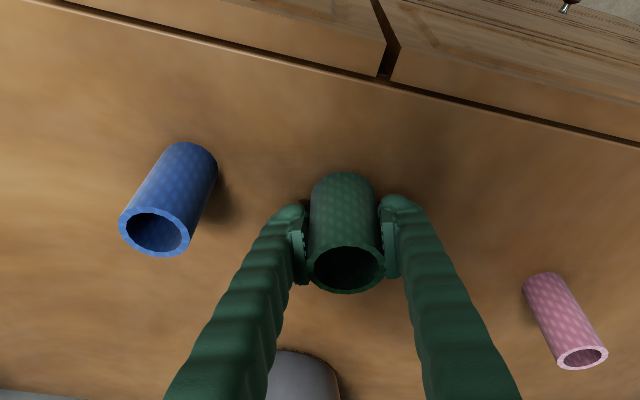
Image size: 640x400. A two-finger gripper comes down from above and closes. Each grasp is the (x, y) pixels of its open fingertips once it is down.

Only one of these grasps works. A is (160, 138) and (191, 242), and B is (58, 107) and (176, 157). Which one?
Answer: A

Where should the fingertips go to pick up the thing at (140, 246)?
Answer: [[123, 171], [221, 217]]

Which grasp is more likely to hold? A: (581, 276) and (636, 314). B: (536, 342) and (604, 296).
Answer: B

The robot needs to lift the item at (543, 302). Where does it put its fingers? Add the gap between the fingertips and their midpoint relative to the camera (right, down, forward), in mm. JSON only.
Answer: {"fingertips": [[523, 330], [600, 306]], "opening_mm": 54, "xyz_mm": [178, 88, 277]}

